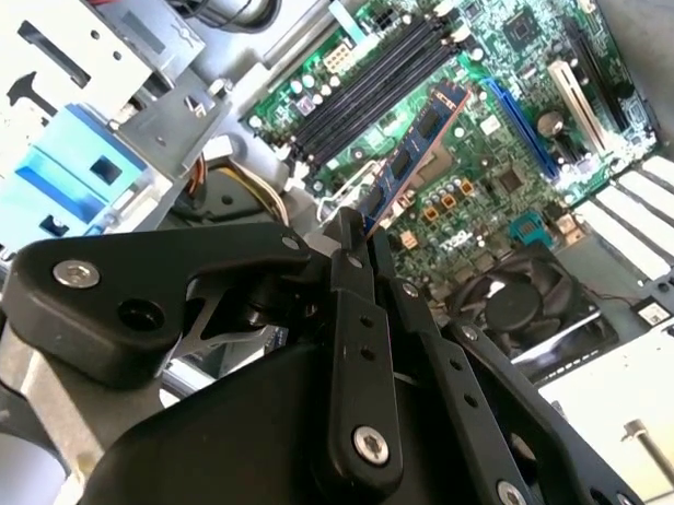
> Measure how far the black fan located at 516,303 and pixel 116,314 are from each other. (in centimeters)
That's roughly 29.9 centimetres.
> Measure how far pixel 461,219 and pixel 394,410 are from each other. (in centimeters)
That's roughly 32.9 centimetres.
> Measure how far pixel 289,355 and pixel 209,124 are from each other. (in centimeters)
That's roughly 22.5 centimetres.
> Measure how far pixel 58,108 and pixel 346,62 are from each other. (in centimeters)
That's roughly 19.0 centimetres.
